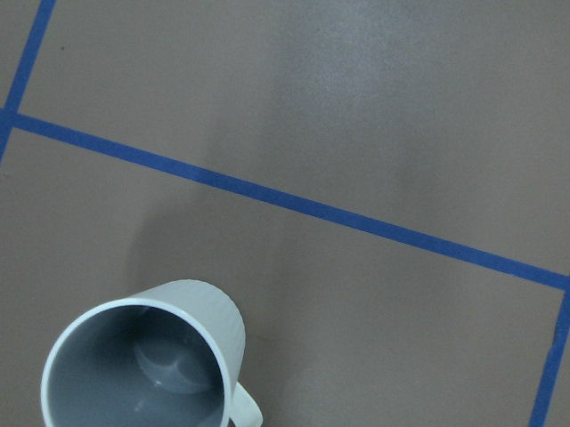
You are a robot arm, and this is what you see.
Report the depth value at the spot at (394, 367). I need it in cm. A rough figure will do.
28 centimetres
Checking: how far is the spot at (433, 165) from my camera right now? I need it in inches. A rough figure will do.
11 inches
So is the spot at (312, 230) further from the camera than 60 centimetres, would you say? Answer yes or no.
no
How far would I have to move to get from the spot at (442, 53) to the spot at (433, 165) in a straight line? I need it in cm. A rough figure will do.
8 centimetres
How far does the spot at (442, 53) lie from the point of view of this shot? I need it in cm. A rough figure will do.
28 centimetres
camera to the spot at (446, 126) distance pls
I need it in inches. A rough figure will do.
11 inches
